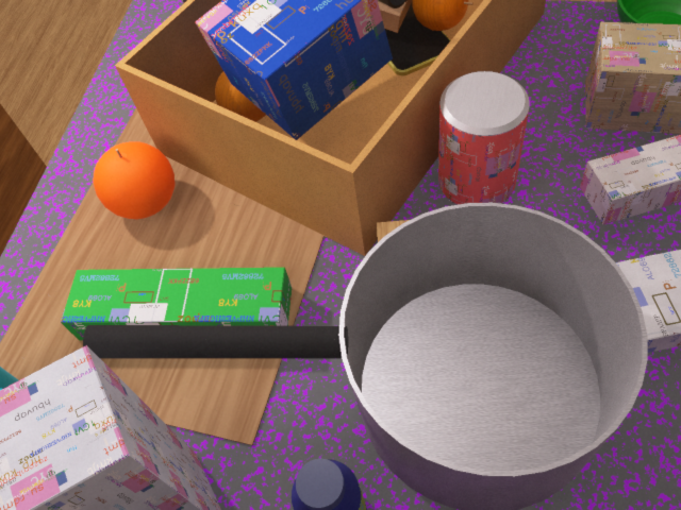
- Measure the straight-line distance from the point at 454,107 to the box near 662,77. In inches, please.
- approx 8 in
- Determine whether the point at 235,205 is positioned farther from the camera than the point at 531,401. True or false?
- true
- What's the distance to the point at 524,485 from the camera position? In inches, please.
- 16 in.
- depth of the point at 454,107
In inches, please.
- Roughly 22 in from the viewpoint.
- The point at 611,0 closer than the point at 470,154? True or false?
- false
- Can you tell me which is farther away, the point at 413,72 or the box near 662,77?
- My answer is the point at 413,72.
